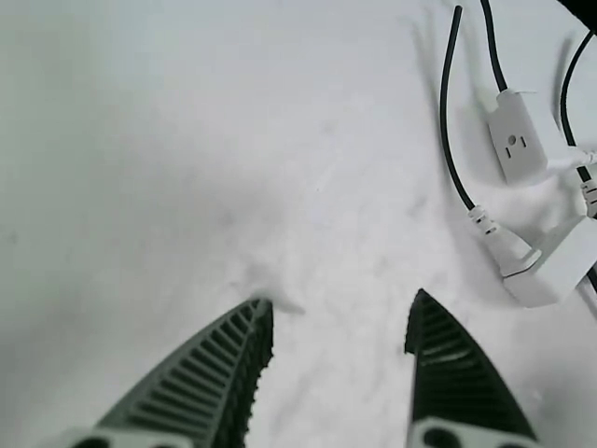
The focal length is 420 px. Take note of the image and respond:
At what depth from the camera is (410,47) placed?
221 mm

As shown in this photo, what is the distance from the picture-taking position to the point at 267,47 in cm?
19.8

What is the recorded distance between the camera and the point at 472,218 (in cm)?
20.4

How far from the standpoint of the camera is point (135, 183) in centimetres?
17.0

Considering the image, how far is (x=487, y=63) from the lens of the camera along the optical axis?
0.23 meters

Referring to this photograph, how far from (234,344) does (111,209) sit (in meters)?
0.09

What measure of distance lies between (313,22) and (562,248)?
154mm

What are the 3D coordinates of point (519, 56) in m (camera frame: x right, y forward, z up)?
(0.131, 0.243, 0.093)

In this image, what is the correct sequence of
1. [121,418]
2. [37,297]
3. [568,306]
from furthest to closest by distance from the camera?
[568,306], [37,297], [121,418]

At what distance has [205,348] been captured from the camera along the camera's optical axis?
0.329 ft

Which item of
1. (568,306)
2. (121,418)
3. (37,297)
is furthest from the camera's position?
(568,306)

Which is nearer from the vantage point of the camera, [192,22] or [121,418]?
[121,418]

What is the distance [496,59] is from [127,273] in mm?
212

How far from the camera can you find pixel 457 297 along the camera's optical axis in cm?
19.8

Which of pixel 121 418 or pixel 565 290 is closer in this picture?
pixel 121 418

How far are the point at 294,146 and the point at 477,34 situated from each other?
133 mm

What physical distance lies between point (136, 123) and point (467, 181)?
15.9cm

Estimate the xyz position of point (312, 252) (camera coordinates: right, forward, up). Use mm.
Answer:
(10, 184, -14)

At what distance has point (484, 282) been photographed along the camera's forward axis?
0.20m

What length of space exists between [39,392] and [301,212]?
0.387ft

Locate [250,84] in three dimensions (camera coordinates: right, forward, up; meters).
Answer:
(-0.018, 0.192, 0.061)

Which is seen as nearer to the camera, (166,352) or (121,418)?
(121,418)

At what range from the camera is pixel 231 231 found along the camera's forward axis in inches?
6.92
